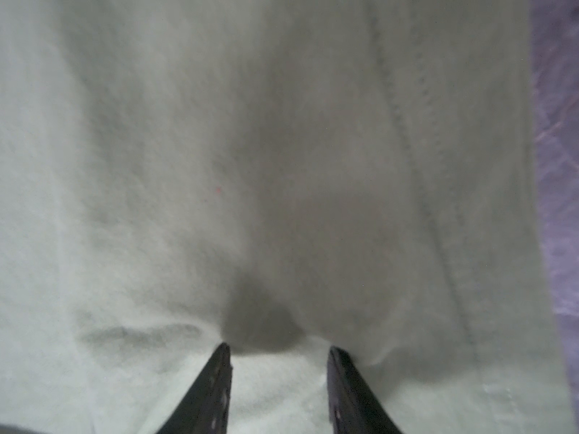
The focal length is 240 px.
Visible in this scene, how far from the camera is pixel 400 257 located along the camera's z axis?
0.081m

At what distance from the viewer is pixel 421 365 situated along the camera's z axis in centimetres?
9.2

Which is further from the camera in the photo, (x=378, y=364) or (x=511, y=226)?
(x=378, y=364)

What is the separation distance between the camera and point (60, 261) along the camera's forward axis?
0.327 ft

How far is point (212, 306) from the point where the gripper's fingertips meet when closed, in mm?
32

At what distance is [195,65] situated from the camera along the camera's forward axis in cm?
7.4

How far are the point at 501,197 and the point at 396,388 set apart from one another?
2.94 inches

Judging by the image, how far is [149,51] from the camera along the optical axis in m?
0.073

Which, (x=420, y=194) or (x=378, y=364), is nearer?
(x=420, y=194)

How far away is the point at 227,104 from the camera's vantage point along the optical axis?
0.076 meters

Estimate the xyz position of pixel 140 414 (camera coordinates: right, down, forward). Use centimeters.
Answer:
(-7.9, 9.8, 12.5)

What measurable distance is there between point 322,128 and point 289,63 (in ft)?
0.065

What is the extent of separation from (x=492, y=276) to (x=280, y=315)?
0.072 metres

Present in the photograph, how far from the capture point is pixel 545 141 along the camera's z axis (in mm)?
66

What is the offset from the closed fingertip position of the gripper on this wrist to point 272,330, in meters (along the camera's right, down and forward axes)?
(-0.003, -0.007, 0.005)

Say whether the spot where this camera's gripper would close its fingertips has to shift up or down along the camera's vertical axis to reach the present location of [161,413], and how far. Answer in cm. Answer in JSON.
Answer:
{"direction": "down", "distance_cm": 4.6}

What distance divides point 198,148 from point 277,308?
0.063 m

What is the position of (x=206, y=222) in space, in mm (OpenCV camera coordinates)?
(-31, 2, 90)

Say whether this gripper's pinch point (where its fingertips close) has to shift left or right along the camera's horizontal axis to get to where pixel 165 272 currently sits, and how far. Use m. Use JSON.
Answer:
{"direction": "left", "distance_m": 0.047}

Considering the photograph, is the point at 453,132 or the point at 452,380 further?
the point at 452,380

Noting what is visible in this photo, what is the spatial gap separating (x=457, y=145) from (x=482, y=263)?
3.5 cm

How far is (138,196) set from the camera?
0.288ft

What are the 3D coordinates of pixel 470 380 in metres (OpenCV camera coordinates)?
(0.065, 0.055, 0.090)

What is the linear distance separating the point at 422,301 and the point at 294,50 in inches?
3.35

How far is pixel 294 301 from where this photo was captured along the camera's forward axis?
94mm
